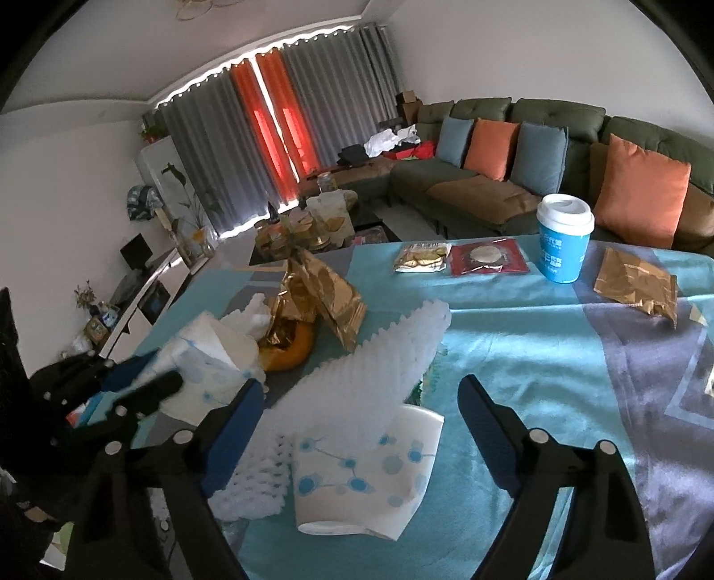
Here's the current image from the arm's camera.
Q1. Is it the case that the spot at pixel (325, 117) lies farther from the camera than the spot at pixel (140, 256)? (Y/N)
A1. Y

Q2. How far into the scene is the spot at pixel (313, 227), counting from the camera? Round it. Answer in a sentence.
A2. The depth is 1.1 meters.

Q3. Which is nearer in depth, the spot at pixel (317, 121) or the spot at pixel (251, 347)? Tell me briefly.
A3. Closer: the spot at pixel (251, 347)

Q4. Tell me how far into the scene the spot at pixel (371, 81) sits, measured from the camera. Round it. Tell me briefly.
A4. 2.8 meters or so.

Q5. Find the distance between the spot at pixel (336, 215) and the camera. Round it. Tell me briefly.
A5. Approximately 1.1 meters.

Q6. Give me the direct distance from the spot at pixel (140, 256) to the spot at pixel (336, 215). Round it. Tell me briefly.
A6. Somewhere around 2.6 meters.

